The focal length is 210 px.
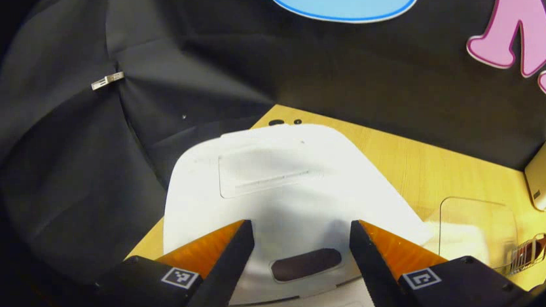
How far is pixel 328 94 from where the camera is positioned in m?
0.500

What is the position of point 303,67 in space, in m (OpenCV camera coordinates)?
(0.067, -0.227, 0.449)

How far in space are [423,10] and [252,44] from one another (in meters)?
0.382

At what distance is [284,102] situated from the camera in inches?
24.07

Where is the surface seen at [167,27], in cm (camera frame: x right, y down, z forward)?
(-32.7, -39.8, 44.8)

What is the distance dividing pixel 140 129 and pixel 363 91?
68.2 cm

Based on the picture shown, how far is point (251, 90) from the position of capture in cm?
61.8

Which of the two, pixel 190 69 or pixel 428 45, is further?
pixel 190 69

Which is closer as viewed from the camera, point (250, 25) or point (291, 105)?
point (250, 25)

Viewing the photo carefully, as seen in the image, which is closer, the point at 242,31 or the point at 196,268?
the point at 196,268

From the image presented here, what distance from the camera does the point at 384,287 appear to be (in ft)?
0.234

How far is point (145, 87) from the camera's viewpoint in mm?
542

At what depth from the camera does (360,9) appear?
25.6 cm

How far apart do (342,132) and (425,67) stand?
0.316 metres

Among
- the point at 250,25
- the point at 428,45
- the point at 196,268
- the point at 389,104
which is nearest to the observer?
the point at 196,268

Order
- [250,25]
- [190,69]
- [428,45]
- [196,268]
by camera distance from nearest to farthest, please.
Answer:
[196,268], [428,45], [250,25], [190,69]

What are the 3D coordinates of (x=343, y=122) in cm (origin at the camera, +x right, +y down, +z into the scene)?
(21.1, -10.4, 59.9)

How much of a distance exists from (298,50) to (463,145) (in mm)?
533

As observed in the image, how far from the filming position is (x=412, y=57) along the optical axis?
0.970 feet

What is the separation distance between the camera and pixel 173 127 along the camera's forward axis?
2.215 ft

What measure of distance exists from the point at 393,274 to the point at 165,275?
105 mm

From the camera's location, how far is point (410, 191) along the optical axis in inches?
16.05

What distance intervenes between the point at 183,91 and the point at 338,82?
0.480 m
